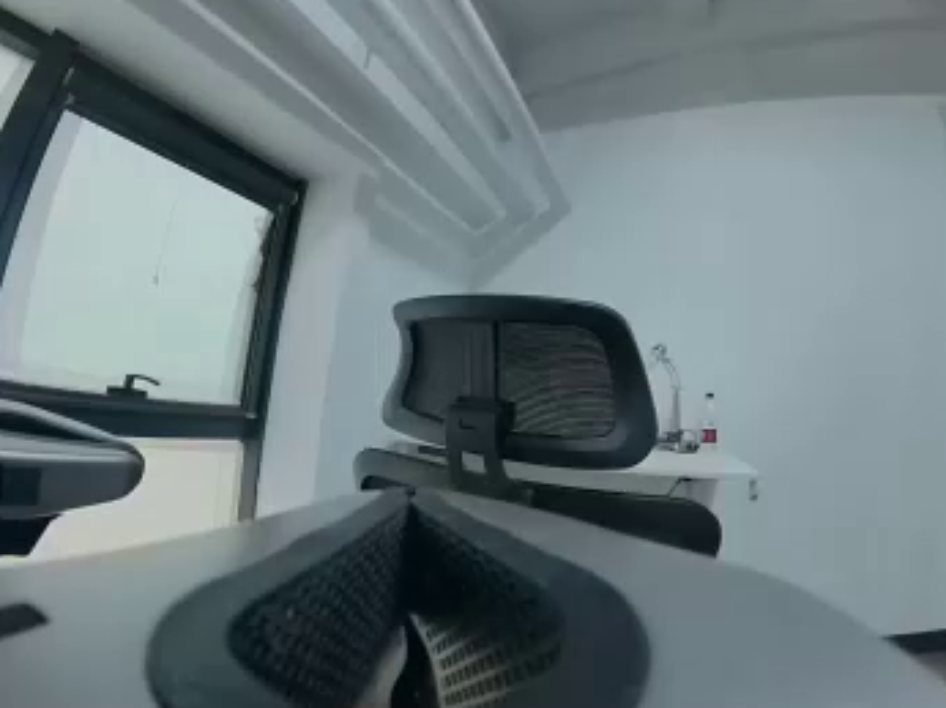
Tell me how wide the backrest at x=561, y=364 is. (in inches)
Answer: 6.8 in
Estimate the camera's range to the backrest at x=561, y=364. (in inches)
Answer: 16.6 in
